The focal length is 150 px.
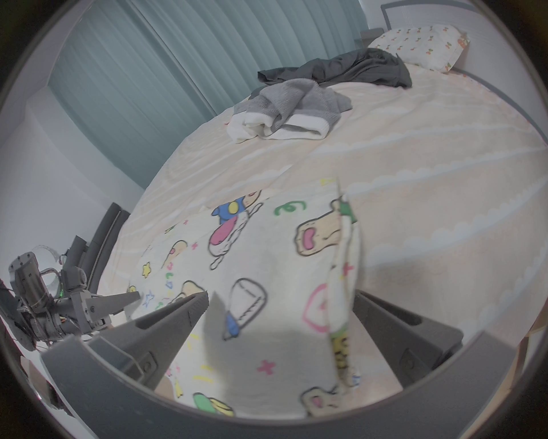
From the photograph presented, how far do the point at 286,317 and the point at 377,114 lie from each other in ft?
1.037

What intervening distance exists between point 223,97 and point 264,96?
1331 mm

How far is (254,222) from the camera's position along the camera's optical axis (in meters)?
0.100

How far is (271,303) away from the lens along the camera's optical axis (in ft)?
0.224

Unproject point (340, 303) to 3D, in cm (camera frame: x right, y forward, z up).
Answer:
(3.2, 6.1, -4.0)

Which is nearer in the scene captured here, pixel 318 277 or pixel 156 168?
pixel 318 277

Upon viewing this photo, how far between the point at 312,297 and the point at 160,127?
2044 mm

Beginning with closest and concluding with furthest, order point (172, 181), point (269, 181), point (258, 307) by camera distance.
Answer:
point (258, 307)
point (269, 181)
point (172, 181)

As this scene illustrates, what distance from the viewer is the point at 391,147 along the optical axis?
0.484ft

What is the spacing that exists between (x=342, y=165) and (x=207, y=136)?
71.7 cm

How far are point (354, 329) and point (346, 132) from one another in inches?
9.67

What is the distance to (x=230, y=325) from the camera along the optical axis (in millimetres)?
68

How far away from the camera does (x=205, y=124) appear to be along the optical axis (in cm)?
102.7

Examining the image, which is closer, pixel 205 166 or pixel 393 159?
pixel 393 159

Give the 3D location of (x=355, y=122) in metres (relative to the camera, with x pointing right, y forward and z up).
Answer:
(0.136, 0.199, 0.161)

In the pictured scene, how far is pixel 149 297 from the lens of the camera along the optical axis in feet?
0.403

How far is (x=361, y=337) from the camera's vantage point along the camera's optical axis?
74 millimetres

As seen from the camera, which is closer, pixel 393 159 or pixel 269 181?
pixel 393 159

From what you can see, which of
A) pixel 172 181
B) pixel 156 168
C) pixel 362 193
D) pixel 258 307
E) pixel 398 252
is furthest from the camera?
pixel 156 168

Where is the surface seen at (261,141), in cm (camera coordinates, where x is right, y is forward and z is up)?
(-2.7, 30.4, 17.3)

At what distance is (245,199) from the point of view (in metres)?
0.152

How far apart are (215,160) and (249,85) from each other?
1250mm

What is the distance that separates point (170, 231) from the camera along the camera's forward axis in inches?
7.30
